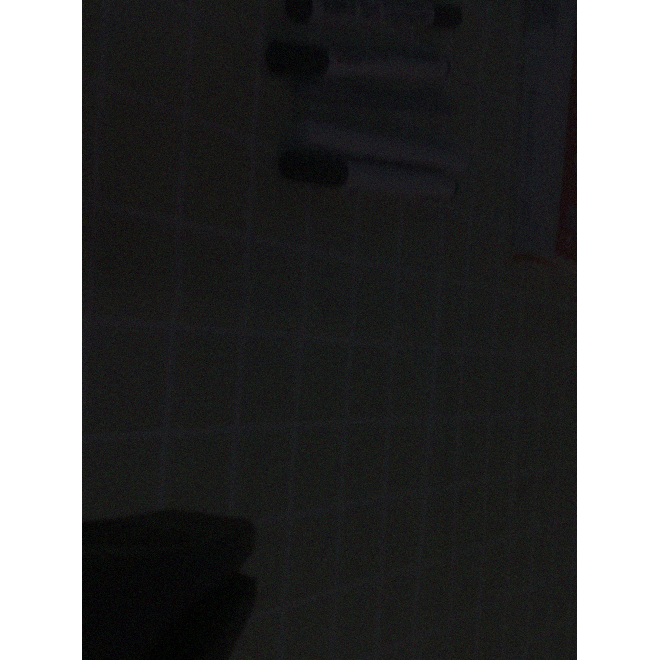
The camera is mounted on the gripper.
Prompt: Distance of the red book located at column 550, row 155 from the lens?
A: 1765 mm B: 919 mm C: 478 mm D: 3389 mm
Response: C: 478 mm

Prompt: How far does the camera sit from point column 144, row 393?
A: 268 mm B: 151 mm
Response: A: 268 mm

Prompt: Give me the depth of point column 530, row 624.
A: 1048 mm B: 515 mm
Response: B: 515 mm

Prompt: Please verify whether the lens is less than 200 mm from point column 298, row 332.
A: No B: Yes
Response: A: No

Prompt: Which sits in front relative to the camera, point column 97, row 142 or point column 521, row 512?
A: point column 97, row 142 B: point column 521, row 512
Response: A: point column 97, row 142

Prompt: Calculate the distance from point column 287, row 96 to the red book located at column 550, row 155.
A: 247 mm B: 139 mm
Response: A: 247 mm

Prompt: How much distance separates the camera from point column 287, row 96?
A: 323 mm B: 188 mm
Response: A: 323 mm

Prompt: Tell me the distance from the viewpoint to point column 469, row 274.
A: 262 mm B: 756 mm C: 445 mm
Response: C: 445 mm

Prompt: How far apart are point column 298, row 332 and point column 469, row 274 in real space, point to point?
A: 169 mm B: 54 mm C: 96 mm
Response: A: 169 mm

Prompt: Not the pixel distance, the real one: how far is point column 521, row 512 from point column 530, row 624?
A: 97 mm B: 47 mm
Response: A: 97 mm

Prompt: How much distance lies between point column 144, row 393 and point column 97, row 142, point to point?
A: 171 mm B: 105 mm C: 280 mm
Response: B: 105 mm

